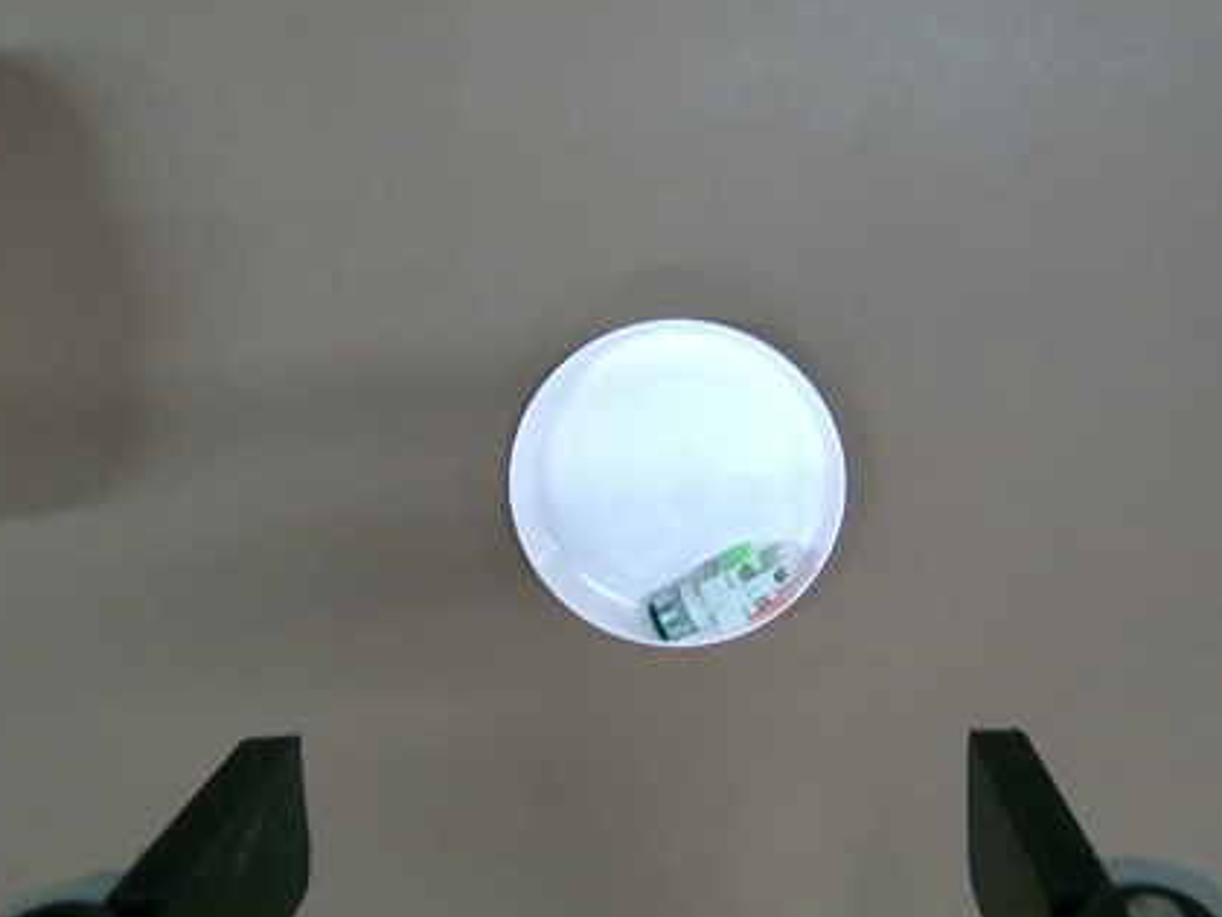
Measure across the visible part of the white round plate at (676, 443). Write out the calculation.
Physical size ≈ 18.6 cm
Opposite edges: (510, 484), (845, 484)
Apparent size = 845 − 510 = 335 px
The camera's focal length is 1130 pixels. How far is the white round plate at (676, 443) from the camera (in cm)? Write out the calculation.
Distance from the camera = focal length × physical size / apparent size = 1130 × 18.6 / 335 = 62.7 cm
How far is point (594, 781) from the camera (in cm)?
66.4
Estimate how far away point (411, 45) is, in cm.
60.3
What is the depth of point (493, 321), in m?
0.625
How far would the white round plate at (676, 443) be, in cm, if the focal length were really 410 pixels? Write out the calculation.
Distance from the camera = focal length × physical size / apparent size = 410 × 18.6 / 335 = 22.8 cm
